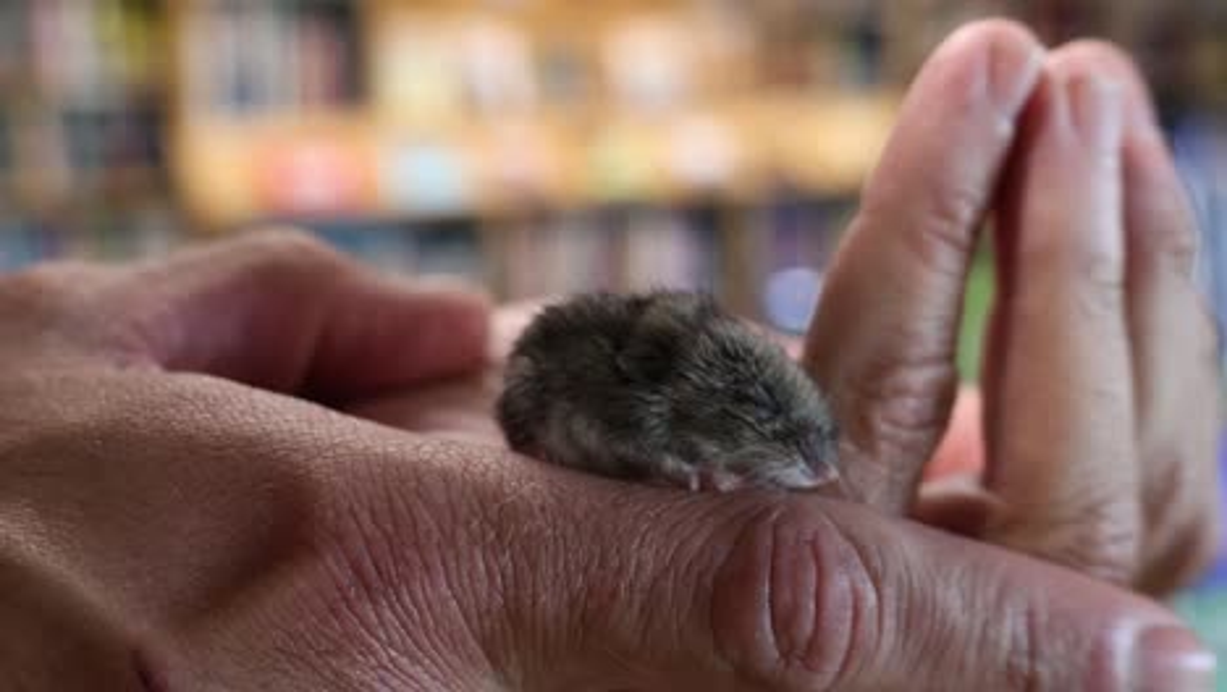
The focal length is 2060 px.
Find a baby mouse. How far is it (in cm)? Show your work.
Position in the image: (664, 397)
Opposite edges: (509, 363), (835, 431)
Size in the image = sqrt((835 - 509)^2 + (431 - 363)^2) = 333 px
True size: about 4.3 cm
Distance from the camera = focal length * true size / size in the image = 2060 * 4.3 / 333 = 26.6 cm
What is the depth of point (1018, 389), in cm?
29.5
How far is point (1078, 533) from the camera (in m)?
0.290
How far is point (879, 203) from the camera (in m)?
0.289
